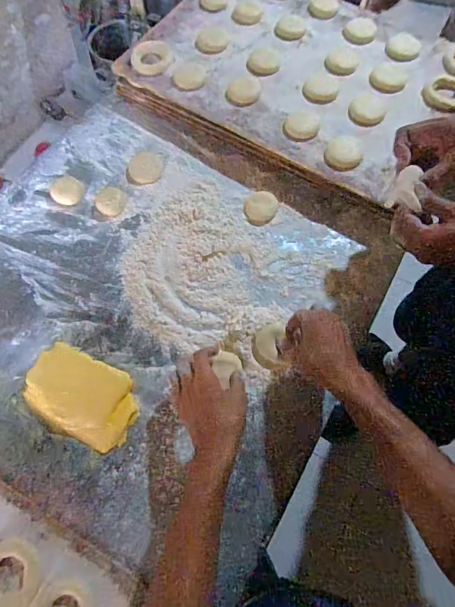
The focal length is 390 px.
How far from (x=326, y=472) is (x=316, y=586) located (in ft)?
0.387

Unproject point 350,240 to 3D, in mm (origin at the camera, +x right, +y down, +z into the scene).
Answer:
(201, -103, 641)

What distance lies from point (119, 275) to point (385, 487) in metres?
0.463

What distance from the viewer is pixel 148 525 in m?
0.481

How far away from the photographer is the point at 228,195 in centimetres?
68.6

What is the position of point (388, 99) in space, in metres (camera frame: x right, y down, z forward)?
(0.295, -0.374, 0.718)

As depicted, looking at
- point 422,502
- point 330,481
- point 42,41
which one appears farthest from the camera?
point 42,41

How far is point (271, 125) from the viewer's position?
0.677 m

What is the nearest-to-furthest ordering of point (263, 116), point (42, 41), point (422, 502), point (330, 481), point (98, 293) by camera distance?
1. point (422, 502)
2. point (330, 481)
3. point (98, 293)
4. point (263, 116)
5. point (42, 41)

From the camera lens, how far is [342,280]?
0.617 metres

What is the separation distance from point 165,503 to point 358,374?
29.3 cm

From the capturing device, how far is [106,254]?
62.9 cm

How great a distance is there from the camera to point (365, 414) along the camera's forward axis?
483mm

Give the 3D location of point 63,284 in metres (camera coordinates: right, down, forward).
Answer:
(-0.258, -0.030, 0.610)

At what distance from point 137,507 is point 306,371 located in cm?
27.9

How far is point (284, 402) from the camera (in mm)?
536

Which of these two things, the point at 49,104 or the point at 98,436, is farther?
the point at 49,104

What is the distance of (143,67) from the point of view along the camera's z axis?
72.9 cm

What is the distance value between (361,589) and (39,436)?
0.422 metres

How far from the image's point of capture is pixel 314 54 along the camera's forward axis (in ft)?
2.475

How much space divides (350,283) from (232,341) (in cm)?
21.2

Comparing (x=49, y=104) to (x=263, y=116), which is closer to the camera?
(x=263, y=116)

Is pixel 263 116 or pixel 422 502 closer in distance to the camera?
pixel 422 502
